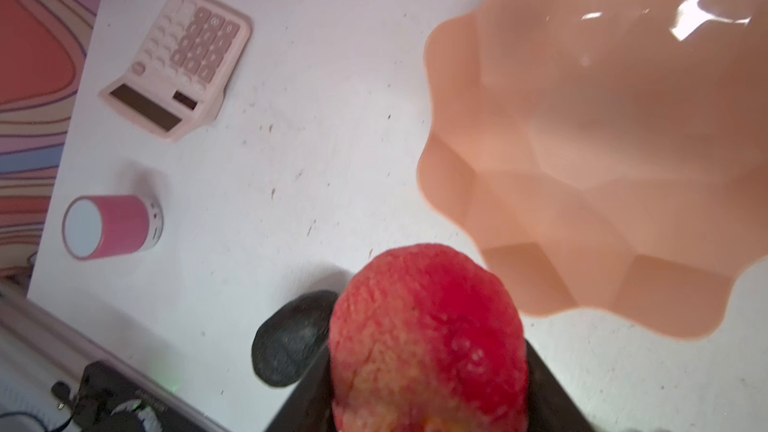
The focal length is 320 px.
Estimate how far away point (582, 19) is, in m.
0.247
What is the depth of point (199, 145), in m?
0.364
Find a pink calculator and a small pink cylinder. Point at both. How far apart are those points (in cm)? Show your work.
Pink calculator: at (168, 93), depth ≈ 34.5 cm
Small pink cylinder: at (111, 226), depth ≈ 32.3 cm
Offset across the image ≈ 13.7 cm
Depth offset = 34.5 - 32.3 = 2.2 cm
Straight-line distance = √(offset across the image² + depth offset²) = √(13.7² + 2.2²) = 13.9 cm
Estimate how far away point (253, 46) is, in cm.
35.2
